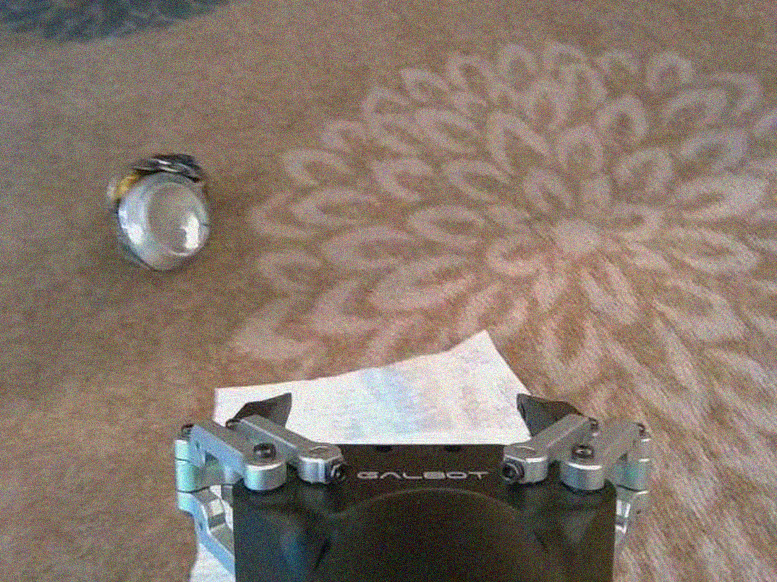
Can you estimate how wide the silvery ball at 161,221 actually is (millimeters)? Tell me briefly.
59 mm
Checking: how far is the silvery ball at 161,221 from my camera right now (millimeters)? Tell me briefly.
About 304 mm.
